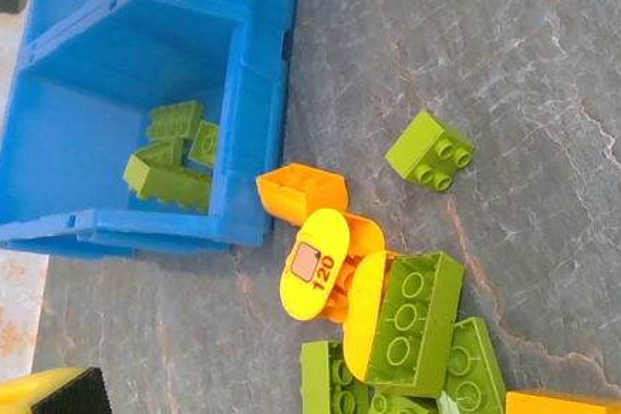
- How far does the TCP still need to travel forward to reach the level of the orange brick at (301, 192)? (in inches) Just the number.
= 8
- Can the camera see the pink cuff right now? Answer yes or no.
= no
